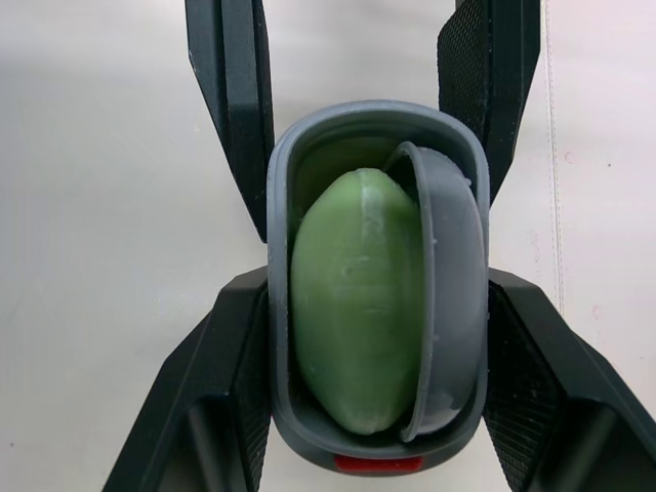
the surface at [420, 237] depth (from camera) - 0.06 meters
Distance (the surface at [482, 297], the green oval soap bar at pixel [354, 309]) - 0.02 meters
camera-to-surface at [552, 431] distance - 0.06 meters
